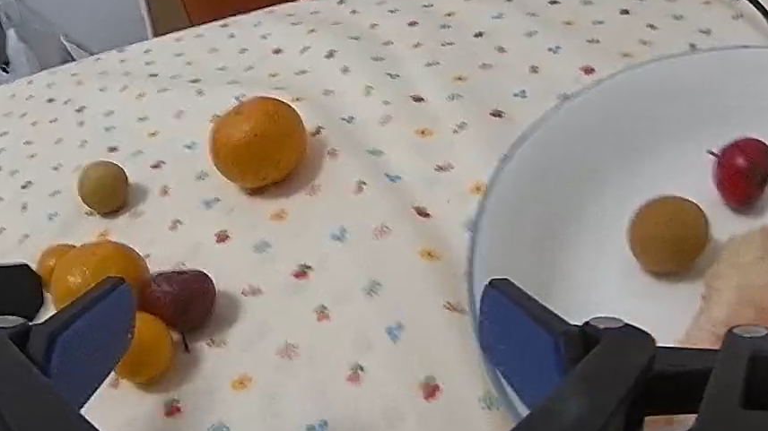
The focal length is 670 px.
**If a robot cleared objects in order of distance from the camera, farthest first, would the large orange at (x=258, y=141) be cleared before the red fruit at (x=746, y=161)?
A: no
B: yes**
B

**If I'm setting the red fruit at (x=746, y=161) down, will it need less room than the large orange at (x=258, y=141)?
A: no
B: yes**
B

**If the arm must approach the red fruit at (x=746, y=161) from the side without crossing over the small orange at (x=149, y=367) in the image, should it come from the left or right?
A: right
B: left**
A

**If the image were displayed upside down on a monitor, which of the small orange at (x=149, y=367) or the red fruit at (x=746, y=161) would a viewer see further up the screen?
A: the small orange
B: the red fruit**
A

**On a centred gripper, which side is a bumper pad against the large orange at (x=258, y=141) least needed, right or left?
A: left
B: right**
B

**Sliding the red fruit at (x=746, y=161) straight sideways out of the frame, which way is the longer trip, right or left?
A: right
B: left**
B

